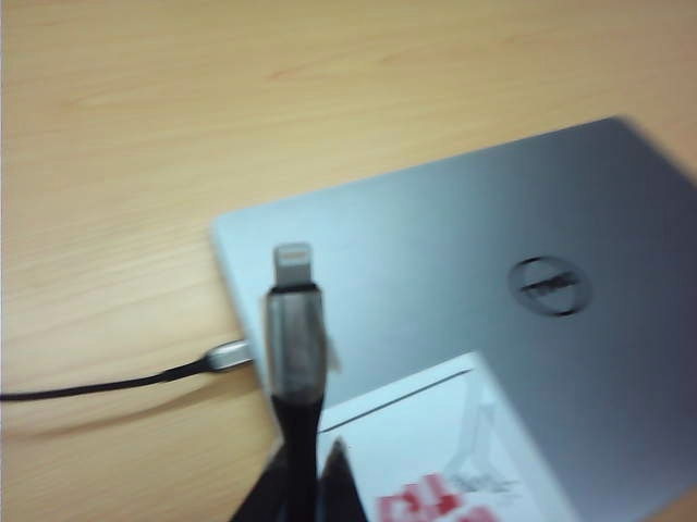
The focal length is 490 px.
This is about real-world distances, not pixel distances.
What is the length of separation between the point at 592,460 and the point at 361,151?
0.245m

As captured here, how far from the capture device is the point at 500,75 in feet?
1.478

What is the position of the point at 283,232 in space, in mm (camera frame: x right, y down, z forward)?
(-42, -17, 279)

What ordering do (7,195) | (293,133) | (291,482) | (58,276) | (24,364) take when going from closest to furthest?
(291,482) < (24,364) < (58,276) < (7,195) < (293,133)

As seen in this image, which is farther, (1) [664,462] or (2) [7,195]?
(2) [7,195]

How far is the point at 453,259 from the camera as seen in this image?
0.920 ft

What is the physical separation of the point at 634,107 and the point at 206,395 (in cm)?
42.6

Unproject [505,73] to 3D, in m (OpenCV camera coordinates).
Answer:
(0.135, -0.173, 0.454)

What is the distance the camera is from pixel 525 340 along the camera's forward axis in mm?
252

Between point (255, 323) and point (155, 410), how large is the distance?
60mm

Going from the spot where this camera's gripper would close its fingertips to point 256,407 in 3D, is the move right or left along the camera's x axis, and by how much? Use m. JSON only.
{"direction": "left", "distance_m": 0.039}

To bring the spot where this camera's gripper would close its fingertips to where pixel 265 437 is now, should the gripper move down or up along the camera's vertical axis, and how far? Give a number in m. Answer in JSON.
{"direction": "down", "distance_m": 0.043}

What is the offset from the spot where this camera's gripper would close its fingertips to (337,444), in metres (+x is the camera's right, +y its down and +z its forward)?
(0.000, 0.039, 0.115)

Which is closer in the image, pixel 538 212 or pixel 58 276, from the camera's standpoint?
pixel 58 276

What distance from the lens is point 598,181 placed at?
0.337 metres

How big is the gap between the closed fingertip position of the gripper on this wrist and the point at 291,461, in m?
0.009

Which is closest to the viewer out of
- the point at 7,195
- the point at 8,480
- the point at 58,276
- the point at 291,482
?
the point at 291,482

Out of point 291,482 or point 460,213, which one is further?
point 460,213

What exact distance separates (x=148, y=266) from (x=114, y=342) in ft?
0.160

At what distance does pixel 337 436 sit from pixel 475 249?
0.445 feet

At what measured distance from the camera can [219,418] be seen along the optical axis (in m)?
0.232

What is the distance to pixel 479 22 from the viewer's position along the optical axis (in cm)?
51.4

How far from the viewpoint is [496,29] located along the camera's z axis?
506 mm

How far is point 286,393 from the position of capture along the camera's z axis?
0.082 meters

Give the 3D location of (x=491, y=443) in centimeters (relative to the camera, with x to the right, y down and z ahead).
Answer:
(5.9, 7.9, 21.8)

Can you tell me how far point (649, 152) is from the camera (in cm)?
36.3

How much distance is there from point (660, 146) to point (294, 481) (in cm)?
43.0
